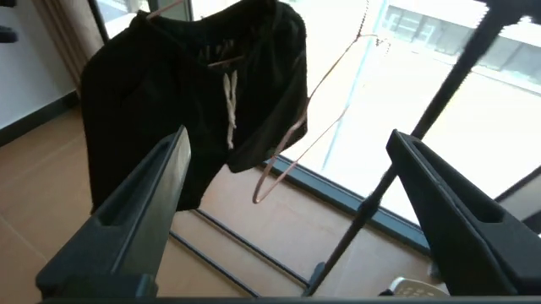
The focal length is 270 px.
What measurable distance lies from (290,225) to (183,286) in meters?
0.54

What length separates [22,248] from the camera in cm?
117.0

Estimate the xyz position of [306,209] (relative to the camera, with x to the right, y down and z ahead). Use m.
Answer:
(0.188, 0.283, 1.368)

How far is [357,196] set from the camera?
4.690ft

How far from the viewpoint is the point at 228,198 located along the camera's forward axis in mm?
1380

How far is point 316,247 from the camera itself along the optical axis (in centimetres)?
125.4

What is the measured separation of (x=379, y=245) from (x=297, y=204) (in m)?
0.43

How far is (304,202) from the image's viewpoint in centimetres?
139.0

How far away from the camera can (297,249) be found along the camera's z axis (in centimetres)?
124.4

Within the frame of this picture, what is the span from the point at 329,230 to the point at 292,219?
0.18 metres

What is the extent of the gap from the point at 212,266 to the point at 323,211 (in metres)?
0.58

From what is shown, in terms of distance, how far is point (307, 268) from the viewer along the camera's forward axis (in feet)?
3.92

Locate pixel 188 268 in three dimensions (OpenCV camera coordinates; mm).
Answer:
(-343, 496, 1164)

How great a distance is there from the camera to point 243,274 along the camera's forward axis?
1159mm

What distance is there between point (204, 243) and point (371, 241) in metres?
0.78

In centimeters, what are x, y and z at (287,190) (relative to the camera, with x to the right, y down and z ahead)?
(9.9, 19.7, 142.5)

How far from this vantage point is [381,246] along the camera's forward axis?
128.1 cm

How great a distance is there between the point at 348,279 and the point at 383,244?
250 millimetres
